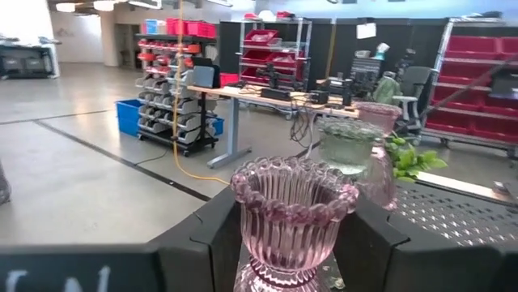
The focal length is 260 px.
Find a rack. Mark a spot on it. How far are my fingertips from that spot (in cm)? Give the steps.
Where the fingertips would meet: at (285, 194), depth ≈ 11.0 cm
Rack: at (159, 84), depth ≈ 286.1 cm
Ahead = object depth - fingertip depth = 286.1 - 11.0 = 275.1 cm
Right of the fingertips ≈ -112.8 cm
Down from the fingertips ≈ -71.3 cm
Straight-line distance = sqrt(ahead^2 + right^2 + down^2) = sqrt(275.1^2 + (-112.8)^2 + (-71.3)^2) = 305.8 cm
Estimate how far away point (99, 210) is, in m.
1.872
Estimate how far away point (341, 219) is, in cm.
8.0
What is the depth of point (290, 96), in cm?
214.0
